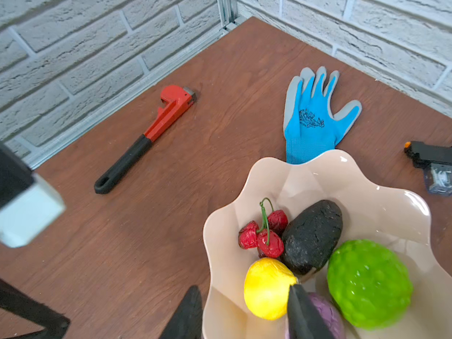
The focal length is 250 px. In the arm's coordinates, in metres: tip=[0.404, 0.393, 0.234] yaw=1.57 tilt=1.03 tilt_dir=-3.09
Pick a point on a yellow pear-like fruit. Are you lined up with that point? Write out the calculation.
Yellow pear-like fruit: at (269, 280)
Where the gripper would land if lowered vertically: (259, 313)
Gap right in the image ≈ 0.012 m
Gap up in the image ≈ 0.026 m
Image right, in the arm's axes = (cos(yaw), sin(yaw)) = (cos(1.57), sin(1.57)) = (0.001, 1.000)
Image up, in the arm's axes = (-sin(yaw), cos(yaw)) = (-1.000, 0.001)
Move = gap right × image right + gap up × image up = 0.012 × (0.001, 1.000) + 0.026 × (-1.000, 0.001) = (-0.026, 0.012) m
Goal = tip + move = (0.404, 0.393) + (-0.026, 0.012) = (0.378, 0.405) m
Distance to move = √((-0.026)² + 0.012²) = 0.029 m
Lined up (within 0.02 m)? 0.029 ≥ 0.02, so no
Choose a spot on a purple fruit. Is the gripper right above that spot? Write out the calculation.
Purple fruit: at (330, 312)
Where the gripper would land if lowered vertically: (259, 313)
Gap right in the image ≈ 0.066 m
Gap up in the image ≈ -0.001 m
Image right, in the arm's axes = (cos(yaw), sin(yaw)) = (cos(1.57), sin(1.57)) = (0.001, 1.000)
Image up, in the arm's axes = (-sin(yaw), cos(yaw)) = (-1.000, 0.001)
Move = gap right × image right + gap up × image up = 0.066 × (0.001, 1.000) + (-0.001) × (-1.000, 0.001) = (0.001, 0.066) m
Goal = tip + move = (0.404, 0.393) + (0.001, 0.066) = (0.405, 0.459) m
Distance to move = √(0.001² + 0.066²) = 0.066 m
Lined up (within 0.02 m)? 0.066 ≥ 0.02, so no
